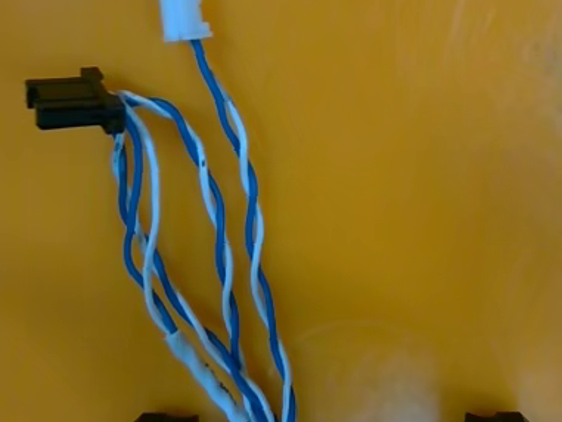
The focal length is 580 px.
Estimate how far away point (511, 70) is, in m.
0.087
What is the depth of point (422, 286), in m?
0.096
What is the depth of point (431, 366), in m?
0.099
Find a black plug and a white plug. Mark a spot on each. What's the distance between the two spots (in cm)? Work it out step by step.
Black plug: pixel (70, 99), depth ≈ 7.7 cm
White plug: pixel (180, 9), depth ≈ 8.0 cm
Difference in the image plane ≈ 1.9 cm
Depth difference = 8.0 - 7.7 = 0.3 cm
Straight-line distance = sqrt(difference in the image plane^2 + depth difference^2) = sqrt(1.9^2 + 0.3^2) = 1.9 cm
